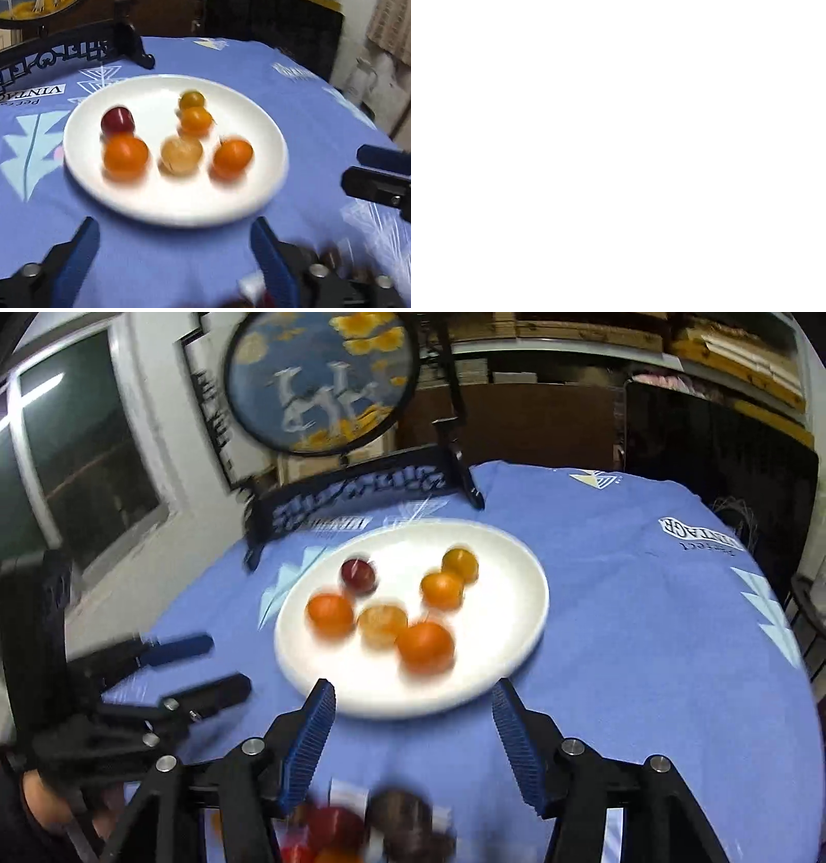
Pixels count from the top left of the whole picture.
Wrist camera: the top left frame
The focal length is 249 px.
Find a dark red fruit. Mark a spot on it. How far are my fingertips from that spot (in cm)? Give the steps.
Where the fingertips would meet: at (173, 223), depth ≈ 13.1 cm
Dark red fruit: at (117, 121), depth ≈ 26.9 cm
Ahead = object depth − fingertip depth = 26.9 − 13.1 = 13.8 cm
Right of the fingertips ≈ -6.2 cm
Down from the fingertips ≈ -7.6 cm
Straight-line distance = √(ahead² + right² + down²) = √(13.8² + (-6.2)² + (-7.6)²) = 16.9 cm
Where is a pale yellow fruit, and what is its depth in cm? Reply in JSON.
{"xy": [181, 154], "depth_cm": 24.3}
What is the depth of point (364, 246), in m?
0.214
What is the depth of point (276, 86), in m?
0.467
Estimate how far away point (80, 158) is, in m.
0.242
